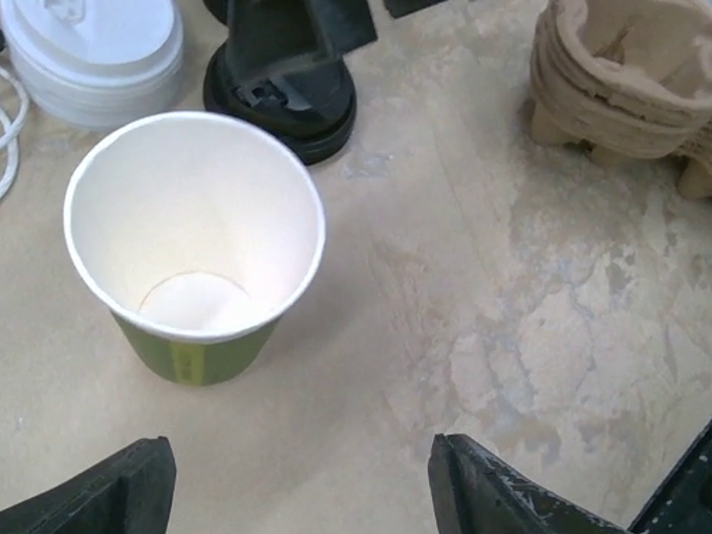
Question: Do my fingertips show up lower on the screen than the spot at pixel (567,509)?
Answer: no

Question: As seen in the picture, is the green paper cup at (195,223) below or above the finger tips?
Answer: above

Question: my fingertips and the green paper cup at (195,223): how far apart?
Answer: 16.0 cm

